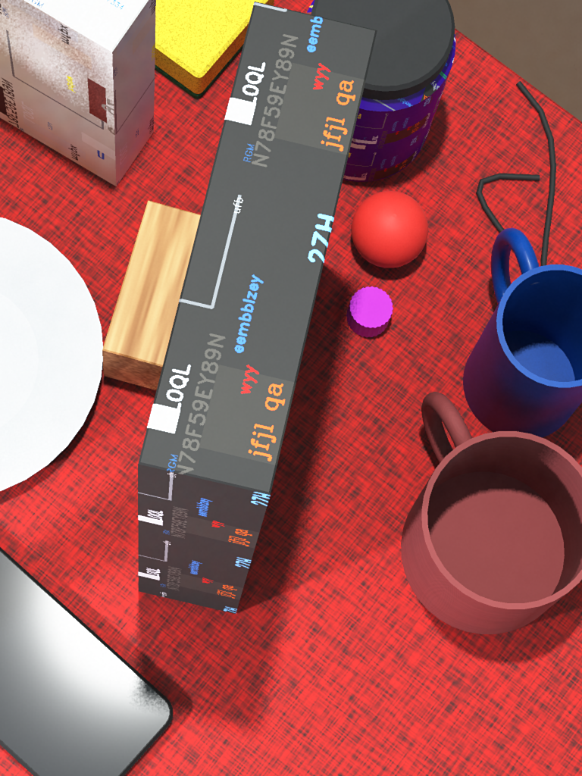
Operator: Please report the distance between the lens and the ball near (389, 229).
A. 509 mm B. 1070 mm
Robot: B
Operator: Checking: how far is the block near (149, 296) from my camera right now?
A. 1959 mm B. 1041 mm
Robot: B
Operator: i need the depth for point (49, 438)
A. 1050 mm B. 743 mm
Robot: A
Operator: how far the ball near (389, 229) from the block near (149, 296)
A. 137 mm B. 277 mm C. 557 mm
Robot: A
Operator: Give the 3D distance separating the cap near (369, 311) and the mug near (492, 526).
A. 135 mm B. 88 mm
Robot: A
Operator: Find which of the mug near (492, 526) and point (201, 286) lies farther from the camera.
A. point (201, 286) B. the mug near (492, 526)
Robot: B
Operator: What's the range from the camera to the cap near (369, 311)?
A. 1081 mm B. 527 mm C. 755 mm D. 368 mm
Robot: A
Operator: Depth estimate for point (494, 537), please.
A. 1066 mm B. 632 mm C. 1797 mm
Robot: A
